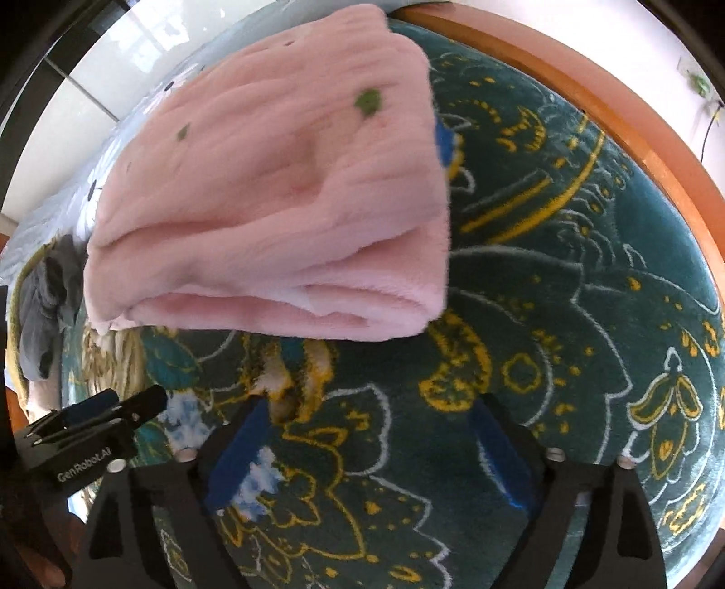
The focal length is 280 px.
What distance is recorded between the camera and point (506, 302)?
0.107 meters

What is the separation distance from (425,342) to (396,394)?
0.025m

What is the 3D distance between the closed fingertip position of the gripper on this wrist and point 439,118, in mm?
165

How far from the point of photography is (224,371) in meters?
0.145

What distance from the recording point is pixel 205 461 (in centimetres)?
6.3

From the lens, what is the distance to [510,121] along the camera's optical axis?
12.3 cm

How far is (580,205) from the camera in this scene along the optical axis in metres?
0.101

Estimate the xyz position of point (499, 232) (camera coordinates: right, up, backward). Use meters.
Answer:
(0.061, 0.038, -0.114)

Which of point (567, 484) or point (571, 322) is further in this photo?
point (571, 322)

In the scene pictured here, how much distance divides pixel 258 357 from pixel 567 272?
157 millimetres

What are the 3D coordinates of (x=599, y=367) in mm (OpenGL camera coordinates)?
(99, -22, -86)

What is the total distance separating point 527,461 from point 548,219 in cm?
10.6

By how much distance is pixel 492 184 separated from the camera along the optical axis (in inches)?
4.70

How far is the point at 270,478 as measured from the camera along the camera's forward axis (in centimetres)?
12.3

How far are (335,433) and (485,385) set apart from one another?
6.9 centimetres

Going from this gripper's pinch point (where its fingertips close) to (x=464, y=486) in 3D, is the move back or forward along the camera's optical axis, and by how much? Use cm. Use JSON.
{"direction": "back", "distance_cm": 3.4}

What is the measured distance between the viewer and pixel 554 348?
0.096 metres

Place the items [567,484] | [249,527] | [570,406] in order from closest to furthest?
[567,484] < [570,406] < [249,527]

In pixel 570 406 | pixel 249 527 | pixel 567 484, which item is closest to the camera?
pixel 567 484

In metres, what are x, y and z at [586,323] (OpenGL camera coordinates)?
(0.095, -0.004, -0.092)

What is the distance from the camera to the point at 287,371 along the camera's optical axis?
13.2 cm

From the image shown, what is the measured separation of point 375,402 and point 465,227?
0.089 metres

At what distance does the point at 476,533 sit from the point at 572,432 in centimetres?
6.0

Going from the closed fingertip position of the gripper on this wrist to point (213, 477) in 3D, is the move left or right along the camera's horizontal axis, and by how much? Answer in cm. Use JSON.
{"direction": "left", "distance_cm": 4.4}

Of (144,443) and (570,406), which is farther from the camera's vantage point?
(144,443)

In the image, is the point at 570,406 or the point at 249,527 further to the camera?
the point at 249,527

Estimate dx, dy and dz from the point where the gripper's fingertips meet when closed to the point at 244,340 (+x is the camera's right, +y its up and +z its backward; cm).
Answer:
(-6.8, 2.2, -1.4)
